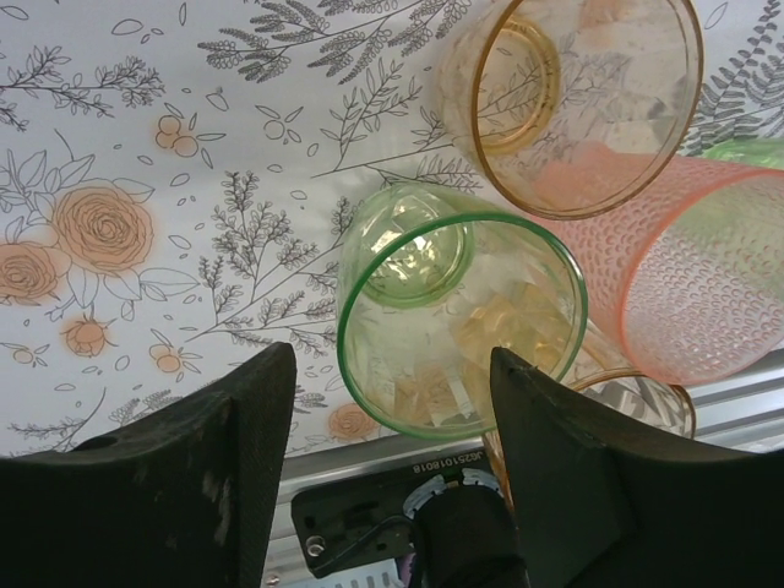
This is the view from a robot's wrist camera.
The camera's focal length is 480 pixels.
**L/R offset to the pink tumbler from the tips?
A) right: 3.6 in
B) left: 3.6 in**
A) right: 3.6 in

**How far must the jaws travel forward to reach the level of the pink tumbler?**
0.9 in

